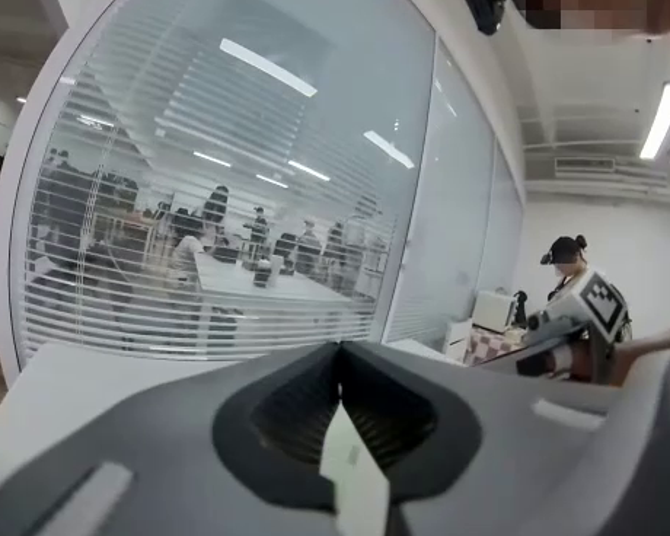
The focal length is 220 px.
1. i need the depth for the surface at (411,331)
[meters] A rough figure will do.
Roughly 0.97 m.
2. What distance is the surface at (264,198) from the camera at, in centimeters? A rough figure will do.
Roughly 47 cm.
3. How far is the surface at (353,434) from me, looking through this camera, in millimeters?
Roughly 302 mm.
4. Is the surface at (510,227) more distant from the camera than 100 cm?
Yes.
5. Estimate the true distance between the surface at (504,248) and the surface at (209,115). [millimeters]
Roughly 2643 mm.
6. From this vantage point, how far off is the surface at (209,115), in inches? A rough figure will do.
Roughly 13 in.
